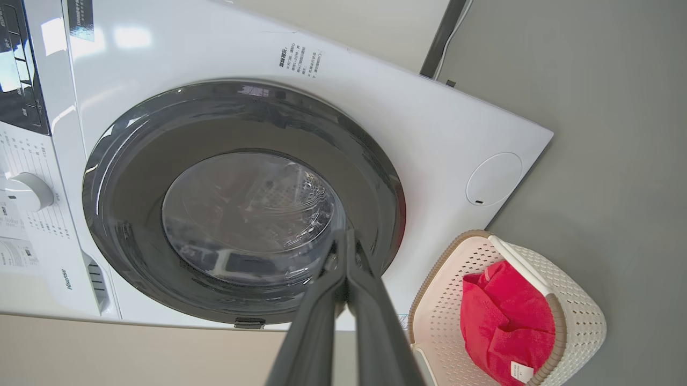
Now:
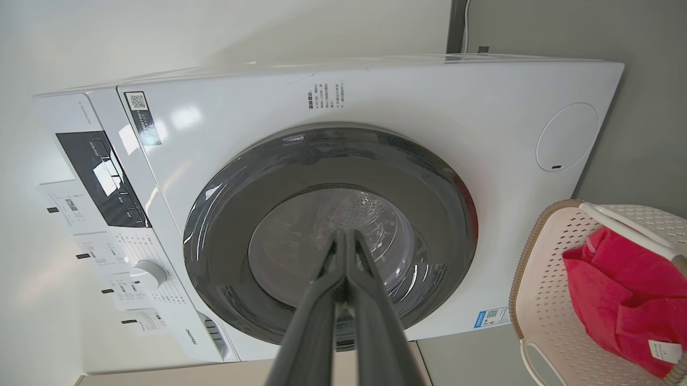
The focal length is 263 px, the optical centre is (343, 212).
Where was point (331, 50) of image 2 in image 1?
[315, 26]
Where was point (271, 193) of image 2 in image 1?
[210, 141]
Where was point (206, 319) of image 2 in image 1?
[91, 263]
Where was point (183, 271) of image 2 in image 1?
[78, 200]
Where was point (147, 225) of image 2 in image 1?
[45, 132]
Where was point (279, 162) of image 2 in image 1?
[229, 110]
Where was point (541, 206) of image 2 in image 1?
[458, 233]
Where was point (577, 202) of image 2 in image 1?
[488, 234]
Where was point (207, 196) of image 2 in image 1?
[129, 123]
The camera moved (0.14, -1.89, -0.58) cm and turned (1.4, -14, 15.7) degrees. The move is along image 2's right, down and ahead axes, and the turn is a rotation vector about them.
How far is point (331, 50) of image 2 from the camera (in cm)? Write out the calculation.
Same point in image 1: (315, 26)
Lens distortion: small
Corrected for the turn = (315, 26) rotated by (-1.4, 14, -15.7) degrees = (332, 44)
Shift in y = 44 - 50 = -6 px, too small to triangulate
Depth by eye: about 82.9 cm
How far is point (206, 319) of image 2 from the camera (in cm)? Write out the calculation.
Same point in image 1: (91, 263)
Lens distortion: too large to triangulate
Depth by eye: about 58.9 cm
